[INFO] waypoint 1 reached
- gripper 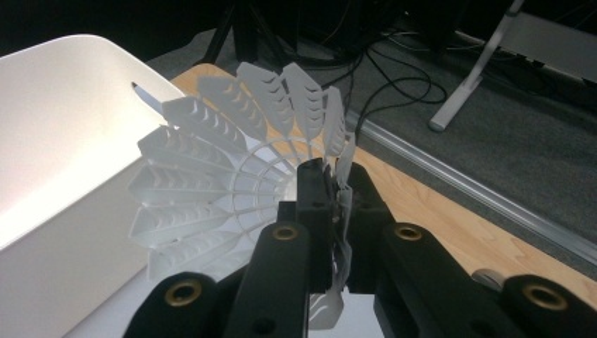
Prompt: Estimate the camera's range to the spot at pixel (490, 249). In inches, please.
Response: Around 14.4 inches.

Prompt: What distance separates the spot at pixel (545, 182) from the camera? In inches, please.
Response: The camera is 47.2 inches from the spot at pixel (545, 182).

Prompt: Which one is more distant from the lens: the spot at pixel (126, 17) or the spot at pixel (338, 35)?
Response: The spot at pixel (338, 35) is further away.

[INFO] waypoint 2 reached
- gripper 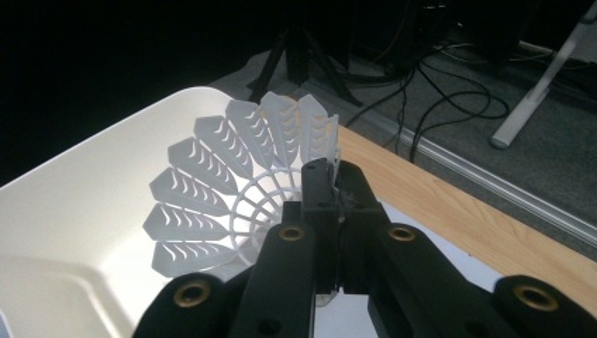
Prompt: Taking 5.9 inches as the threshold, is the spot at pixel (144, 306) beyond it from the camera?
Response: Yes.

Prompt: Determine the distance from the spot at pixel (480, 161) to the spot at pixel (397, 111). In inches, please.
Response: Around 16.3 inches.

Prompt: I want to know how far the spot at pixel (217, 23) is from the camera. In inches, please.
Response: I'd say 49.4 inches.

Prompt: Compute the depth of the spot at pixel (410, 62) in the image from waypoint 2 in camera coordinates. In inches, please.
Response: Estimated at 62.3 inches.

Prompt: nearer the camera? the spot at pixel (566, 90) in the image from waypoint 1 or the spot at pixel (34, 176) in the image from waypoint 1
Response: That's the spot at pixel (34, 176) in the image from waypoint 1.

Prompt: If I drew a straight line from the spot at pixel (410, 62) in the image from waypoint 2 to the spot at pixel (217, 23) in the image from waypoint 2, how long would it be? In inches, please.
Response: Roughly 38.3 inches.

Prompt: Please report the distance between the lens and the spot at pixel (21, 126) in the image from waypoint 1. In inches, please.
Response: The depth is 12.0 inches.

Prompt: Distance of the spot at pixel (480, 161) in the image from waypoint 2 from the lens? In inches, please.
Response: 48.2 inches or so.

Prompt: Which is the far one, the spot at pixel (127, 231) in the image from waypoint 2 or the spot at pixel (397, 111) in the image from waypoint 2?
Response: I'd go with the spot at pixel (397, 111) in the image from waypoint 2.

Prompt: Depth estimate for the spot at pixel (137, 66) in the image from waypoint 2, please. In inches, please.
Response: 44.3 inches, roughly.

